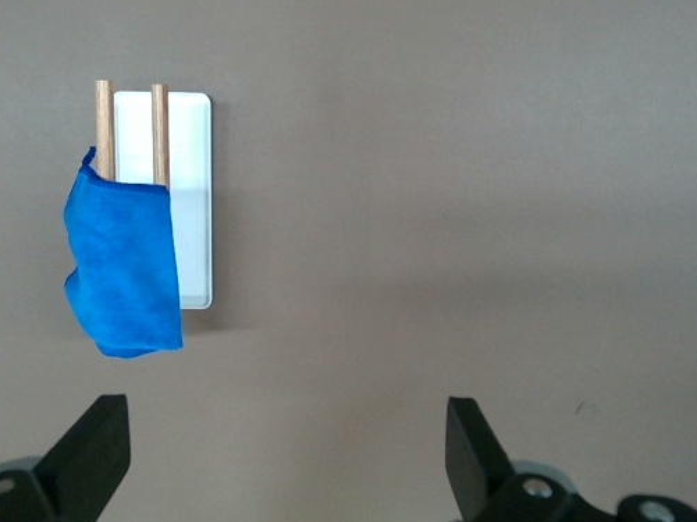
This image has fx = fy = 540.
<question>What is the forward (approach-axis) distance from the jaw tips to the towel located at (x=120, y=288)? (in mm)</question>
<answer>304 millimetres</answer>
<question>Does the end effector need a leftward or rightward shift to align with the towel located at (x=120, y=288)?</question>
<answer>Left</answer>
